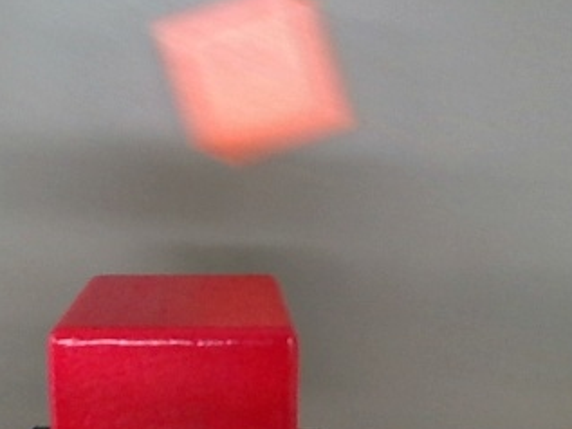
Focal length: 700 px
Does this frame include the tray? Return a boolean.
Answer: false
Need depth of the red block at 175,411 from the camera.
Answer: 0.138 metres
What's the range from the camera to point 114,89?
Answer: 0.291 metres
